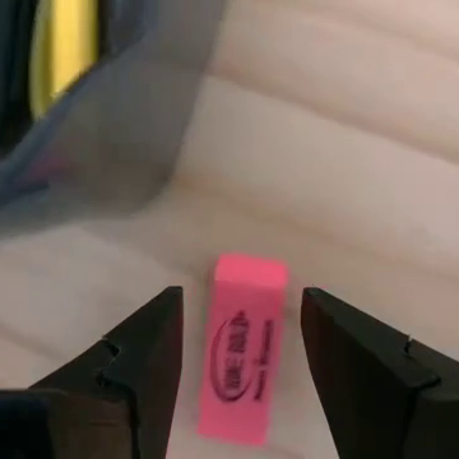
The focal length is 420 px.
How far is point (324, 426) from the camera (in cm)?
12.0
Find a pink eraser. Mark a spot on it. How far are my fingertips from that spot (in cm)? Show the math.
Where the fingertips would meet: pixel (247, 303), depth ≈ 10.9 cm
Pink eraser: pixel (244, 327), depth ≈ 10.8 cm
Ahead = object depth − fingertip depth = 10.8 − 10.9 = -0.1 cm
Right of the fingertips ≈ -0.1 cm
Down from the fingertips ≈ 0.6 cm
Distance = √(ahead² + right² + down²) = √((-0.1)² + (-0.1)² + 0.6²) = 0.6 cm
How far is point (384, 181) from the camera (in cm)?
11.9
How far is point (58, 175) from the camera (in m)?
0.128
